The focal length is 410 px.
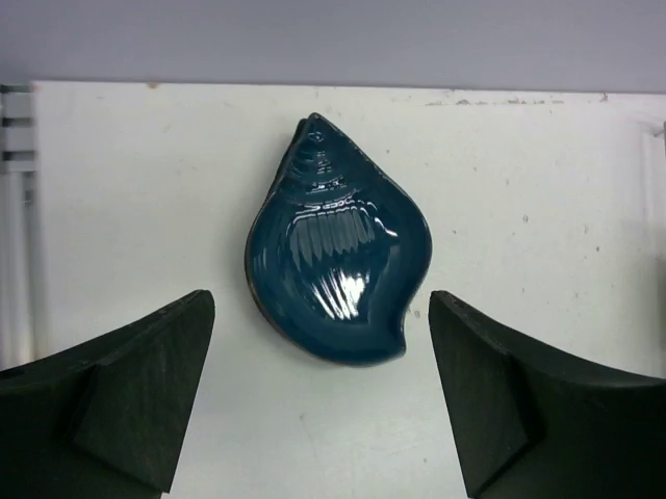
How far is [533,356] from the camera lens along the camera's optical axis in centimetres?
8.4

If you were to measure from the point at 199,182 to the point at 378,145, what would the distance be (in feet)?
0.616

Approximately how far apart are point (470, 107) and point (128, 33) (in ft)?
1.187

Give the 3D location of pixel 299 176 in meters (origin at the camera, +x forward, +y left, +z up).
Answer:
(0.356, 0.032, 0.069)

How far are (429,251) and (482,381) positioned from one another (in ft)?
0.929

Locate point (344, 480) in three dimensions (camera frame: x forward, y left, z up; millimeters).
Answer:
(356, -8, -199)

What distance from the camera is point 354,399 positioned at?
372 mm

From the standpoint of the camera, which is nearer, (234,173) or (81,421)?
(81,421)

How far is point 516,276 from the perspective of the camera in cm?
45.0

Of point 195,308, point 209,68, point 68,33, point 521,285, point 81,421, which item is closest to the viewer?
point 81,421

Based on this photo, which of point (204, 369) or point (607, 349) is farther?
point (607, 349)

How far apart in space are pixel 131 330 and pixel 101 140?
1.042 feet

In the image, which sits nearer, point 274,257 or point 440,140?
point 274,257

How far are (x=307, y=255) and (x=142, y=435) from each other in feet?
0.833

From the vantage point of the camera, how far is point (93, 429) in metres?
0.077

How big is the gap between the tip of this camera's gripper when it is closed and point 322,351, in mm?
193

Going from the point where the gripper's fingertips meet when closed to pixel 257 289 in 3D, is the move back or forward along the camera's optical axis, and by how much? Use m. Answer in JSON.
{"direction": "forward", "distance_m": 0.180}

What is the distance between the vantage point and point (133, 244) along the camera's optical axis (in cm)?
34.5

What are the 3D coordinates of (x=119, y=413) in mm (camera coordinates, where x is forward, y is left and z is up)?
(86, 46, -34)

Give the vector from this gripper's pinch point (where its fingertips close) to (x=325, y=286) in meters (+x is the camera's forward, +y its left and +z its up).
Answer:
(0.197, 0.003, -0.010)

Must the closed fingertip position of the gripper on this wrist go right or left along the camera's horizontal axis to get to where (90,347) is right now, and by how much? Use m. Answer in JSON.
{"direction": "left", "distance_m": 0.050}

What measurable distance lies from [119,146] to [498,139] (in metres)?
0.408

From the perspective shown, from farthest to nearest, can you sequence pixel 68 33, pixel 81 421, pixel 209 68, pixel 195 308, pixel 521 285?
pixel 521 285
pixel 209 68
pixel 68 33
pixel 195 308
pixel 81 421

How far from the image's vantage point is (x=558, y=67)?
1.528 feet

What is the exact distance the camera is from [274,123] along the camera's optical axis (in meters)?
0.403

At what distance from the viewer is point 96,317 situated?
0.326 m

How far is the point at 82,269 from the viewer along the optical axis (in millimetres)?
331
